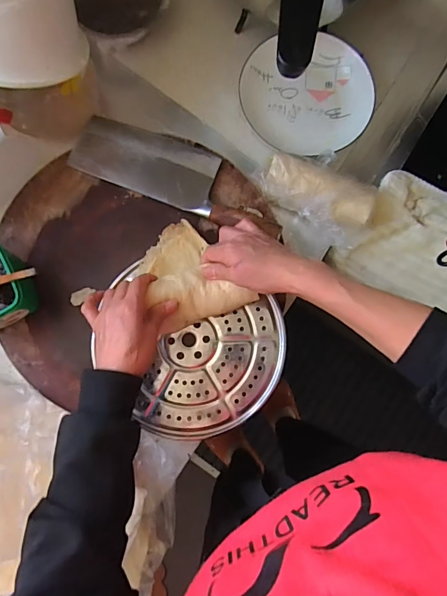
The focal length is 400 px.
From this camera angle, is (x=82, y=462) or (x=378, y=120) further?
(x=378, y=120)

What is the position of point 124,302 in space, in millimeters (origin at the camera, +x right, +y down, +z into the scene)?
(-110, 4, 443)

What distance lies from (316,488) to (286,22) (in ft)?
1.421

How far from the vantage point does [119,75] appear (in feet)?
2.168

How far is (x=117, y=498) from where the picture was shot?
0.379 m

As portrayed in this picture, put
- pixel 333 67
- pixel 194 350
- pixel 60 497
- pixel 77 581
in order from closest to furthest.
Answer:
pixel 77 581 < pixel 60 497 < pixel 194 350 < pixel 333 67

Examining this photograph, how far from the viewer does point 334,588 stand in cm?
22.8

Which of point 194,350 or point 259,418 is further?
point 259,418

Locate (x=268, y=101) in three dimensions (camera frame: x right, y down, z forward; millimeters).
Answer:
(70, -303, 616)

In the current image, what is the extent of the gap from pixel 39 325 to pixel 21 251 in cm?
10.4

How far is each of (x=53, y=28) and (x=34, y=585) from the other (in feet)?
1.742

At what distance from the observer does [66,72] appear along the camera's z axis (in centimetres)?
46.7

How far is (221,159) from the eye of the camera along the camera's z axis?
0.561 metres

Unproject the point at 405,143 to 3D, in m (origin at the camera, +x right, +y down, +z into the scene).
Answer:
(0.282, -0.238, 0.618)

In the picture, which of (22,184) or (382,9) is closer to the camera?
(22,184)

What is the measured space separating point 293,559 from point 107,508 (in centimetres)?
18.1

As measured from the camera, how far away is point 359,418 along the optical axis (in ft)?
4.510

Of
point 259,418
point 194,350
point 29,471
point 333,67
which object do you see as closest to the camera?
point 29,471

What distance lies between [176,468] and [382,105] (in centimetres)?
63.3

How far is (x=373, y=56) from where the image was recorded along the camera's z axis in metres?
0.658

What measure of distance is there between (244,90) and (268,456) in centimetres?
107.8

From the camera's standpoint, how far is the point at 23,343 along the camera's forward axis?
52.9cm

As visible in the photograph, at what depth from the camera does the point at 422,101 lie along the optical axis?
24.67 inches
